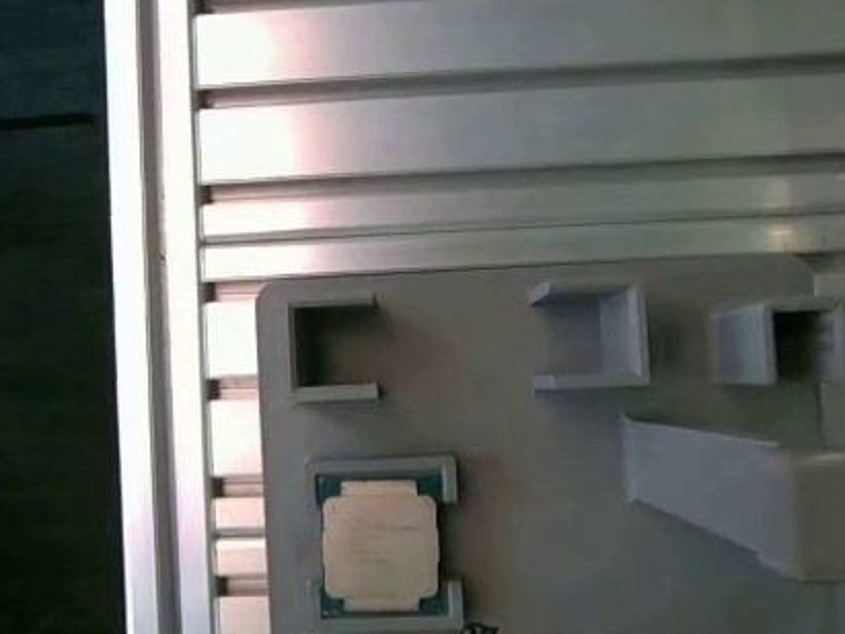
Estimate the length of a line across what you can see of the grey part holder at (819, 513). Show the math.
Actual size ≈ 2.8 cm
Edge pixels: (759, 559), (773, 442)
Size in pixels = √((773 − 759)² + (559 − 442)²) = 118 px
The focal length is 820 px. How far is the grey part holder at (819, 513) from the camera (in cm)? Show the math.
Distance = focal length × actual size / size in pixels = 820 × 2.8 / 118 = 19.5 cm
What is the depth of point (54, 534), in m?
1.182
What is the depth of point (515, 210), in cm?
32.7
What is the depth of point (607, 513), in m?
0.316
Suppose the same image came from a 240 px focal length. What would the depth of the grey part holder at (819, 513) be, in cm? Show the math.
Distance = focal length × actual size / size in pixels = 240 × 2.8 / 118 = 5.7 cm
